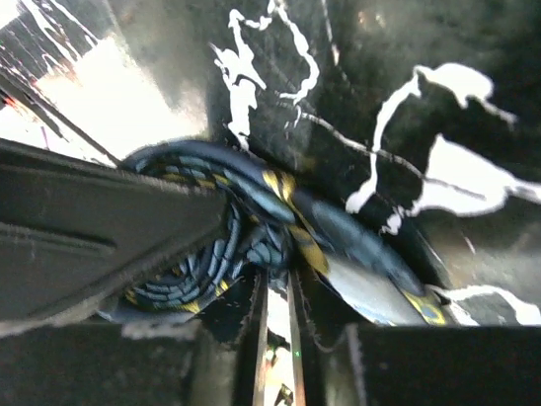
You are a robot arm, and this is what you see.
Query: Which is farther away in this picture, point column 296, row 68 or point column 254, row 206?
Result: point column 254, row 206
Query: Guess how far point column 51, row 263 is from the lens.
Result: roughly 112 millimeters
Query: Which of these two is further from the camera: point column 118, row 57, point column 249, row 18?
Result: point column 118, row 57
